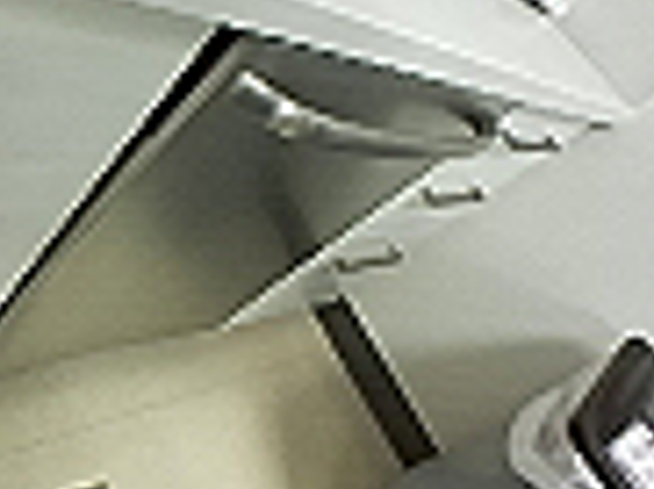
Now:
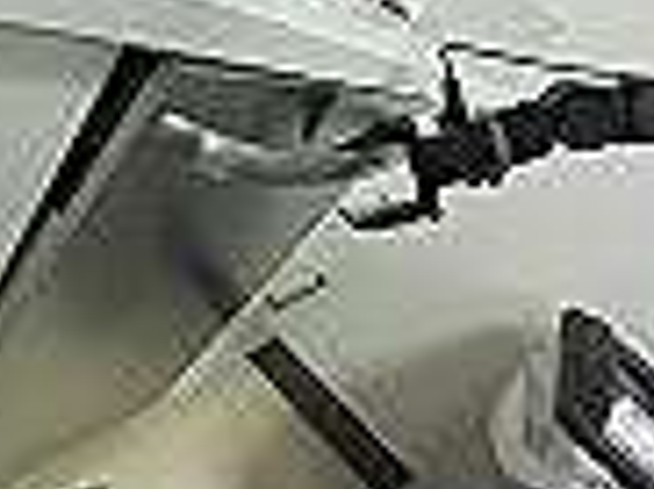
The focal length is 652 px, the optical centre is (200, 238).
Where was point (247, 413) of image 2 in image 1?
[298, 358]
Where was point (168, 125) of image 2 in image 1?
[247, 85]
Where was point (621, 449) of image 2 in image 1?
[621, 468]
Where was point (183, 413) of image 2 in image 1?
[238, 343]
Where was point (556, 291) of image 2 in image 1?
[629, 316]
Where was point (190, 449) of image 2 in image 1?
[237, 374]
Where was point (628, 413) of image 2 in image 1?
[642, 440]
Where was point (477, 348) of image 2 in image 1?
[533, 354]
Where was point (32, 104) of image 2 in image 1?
[144, 49]
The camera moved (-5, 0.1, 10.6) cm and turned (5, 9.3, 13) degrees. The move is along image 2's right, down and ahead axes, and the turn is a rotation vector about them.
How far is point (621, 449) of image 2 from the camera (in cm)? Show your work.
Same point in image 1: (621, 468)
Lens distortion: small
With the camera's turn undone = (621, 468) rotated by (-5, -9.3, -13) degrees = (537, 425)
Shift in x = 537 - 621 = -84 px
Pixels from centre = 537 - 200 = 337 px
Depth = (focal length * move right - pixels from centre * move ahead) / shift = (652 * (-5) - 337 * 10.6) / (-84) = (-3260 - 3572.2) / (-84) = -6832.2 / (-84) = 81.3 cm
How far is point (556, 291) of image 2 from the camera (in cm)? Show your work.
Same point in image 1: (629, 316)
Lens distortion: small
With the camera's turn undone = (629, 316) rotated by (-5, -9.3, -13) degrees = (506, 285)
Shift in x = 506 - 556 = -50 px
Pixels from centre = 506 - 200 = 306 px
Depth = (focal length * move right - pixels from centre * move ahead) / shift = (652 * (-5) - 306 * 10.6) / (-50) = (-3260 - 3243.6) / (-50) = -6503.6 / (-50) = 130.1 cm
